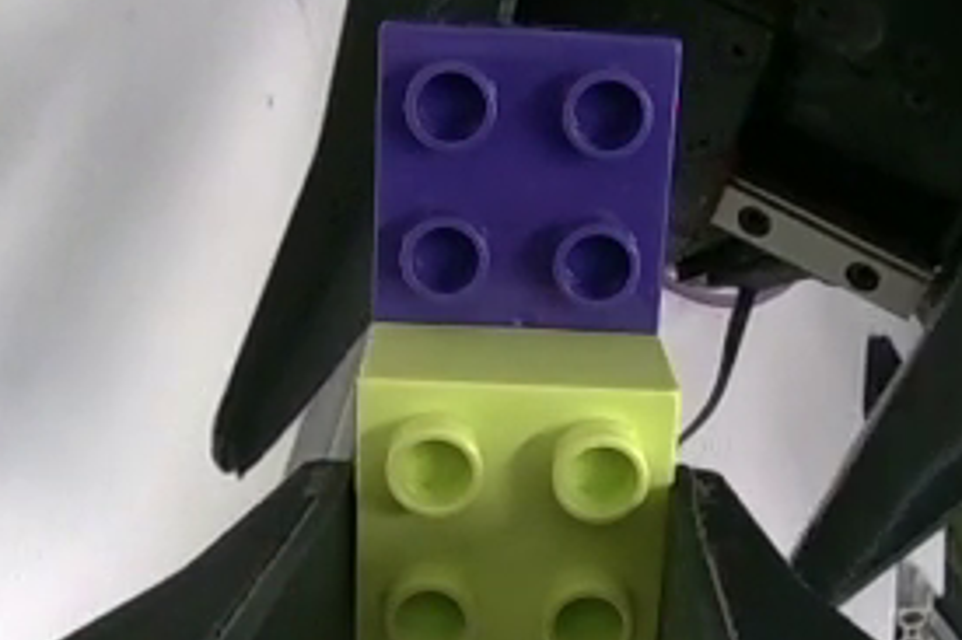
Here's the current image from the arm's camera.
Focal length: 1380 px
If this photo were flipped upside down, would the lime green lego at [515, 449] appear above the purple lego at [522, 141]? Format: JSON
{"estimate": "yes"}
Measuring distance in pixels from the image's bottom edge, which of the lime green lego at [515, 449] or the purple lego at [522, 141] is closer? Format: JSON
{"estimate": "the lime green lego"}
